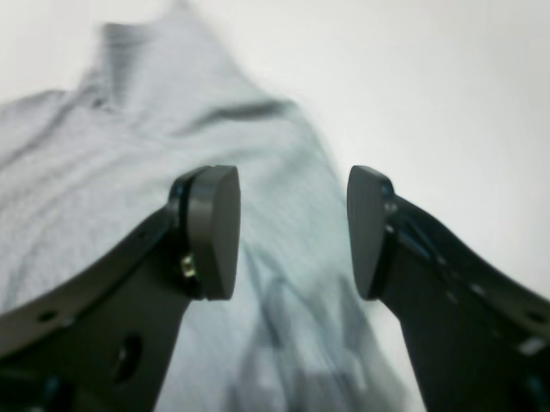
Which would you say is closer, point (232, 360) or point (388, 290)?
point (388, 290)

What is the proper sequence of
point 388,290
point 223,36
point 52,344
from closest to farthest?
1. point 52,344
2. point 388,290
3. point 223,36

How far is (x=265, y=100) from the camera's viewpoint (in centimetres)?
29.8

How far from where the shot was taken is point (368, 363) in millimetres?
225

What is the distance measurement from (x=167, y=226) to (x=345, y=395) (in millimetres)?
206

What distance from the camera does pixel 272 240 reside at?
262 millimetres

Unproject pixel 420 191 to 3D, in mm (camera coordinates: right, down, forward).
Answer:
(123, -12, 253)

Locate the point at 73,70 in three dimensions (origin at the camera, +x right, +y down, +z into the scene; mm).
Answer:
(-201, -137, 339)

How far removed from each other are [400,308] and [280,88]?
10.23 inches

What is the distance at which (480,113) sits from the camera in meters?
0.26

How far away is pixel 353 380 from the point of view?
0.22m

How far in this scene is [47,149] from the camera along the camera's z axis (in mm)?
316

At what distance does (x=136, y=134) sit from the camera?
1.007ft

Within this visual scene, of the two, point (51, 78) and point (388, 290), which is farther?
point (51, 78)

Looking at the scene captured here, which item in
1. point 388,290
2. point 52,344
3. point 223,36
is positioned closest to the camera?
point 52,344

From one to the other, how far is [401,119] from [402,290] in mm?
233

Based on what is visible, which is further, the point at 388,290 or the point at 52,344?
the point at 388,290

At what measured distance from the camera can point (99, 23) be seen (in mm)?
352

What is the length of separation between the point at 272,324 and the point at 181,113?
8.20 inches

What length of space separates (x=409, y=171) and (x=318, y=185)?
0.260 feet

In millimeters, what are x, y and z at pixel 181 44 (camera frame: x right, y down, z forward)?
(-92, -163, 328)

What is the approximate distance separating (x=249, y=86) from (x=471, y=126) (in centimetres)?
20.8

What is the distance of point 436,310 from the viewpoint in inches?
2.56
